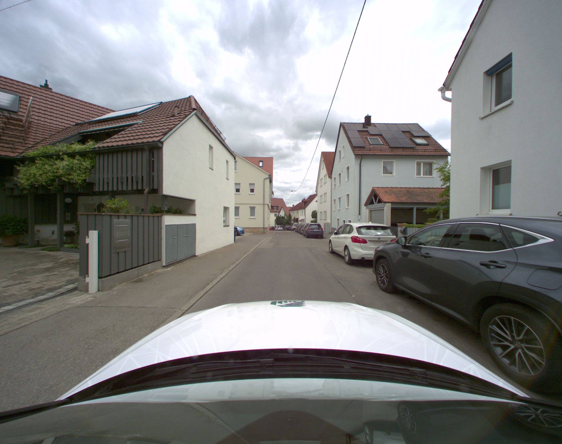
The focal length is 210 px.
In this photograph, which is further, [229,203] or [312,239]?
[312,239]

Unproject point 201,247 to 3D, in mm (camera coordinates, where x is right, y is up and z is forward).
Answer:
(-3579, -1117, 9075)

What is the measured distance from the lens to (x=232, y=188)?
13643 mm

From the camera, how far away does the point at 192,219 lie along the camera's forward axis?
8.19 meters

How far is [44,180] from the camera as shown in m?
7.65

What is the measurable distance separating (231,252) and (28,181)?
26.7ft

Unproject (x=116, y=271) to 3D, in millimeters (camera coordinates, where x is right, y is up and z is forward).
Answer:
(-3822, -1136, 4781)

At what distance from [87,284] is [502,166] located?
999cm

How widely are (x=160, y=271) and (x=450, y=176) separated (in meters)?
9.28

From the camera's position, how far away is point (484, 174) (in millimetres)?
5605

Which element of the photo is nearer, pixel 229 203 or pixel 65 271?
pixel 65 271

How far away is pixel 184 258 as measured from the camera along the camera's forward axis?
24.8 ft

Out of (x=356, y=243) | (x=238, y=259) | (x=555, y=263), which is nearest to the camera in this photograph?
(x=555, y=263)

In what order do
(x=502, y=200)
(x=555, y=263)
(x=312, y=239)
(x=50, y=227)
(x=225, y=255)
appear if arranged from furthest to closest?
1. (x=312, y=239)
2. (x=50, y=227)
3. (x=225, y=255)
4. (x=502, y=200)
5. (x=555, y=263)

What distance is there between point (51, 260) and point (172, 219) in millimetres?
4062

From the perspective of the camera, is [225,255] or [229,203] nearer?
[225,255]

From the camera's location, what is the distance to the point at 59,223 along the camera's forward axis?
8.46m

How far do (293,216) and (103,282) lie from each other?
6265 centimetres

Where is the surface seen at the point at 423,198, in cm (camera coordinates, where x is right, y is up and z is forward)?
(911, 148, 1377)

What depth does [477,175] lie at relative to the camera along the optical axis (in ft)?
18.7

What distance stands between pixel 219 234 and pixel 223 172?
3.46 metres

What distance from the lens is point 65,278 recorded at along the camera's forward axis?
16.6ft

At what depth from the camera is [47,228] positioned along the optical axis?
10109 millimetres
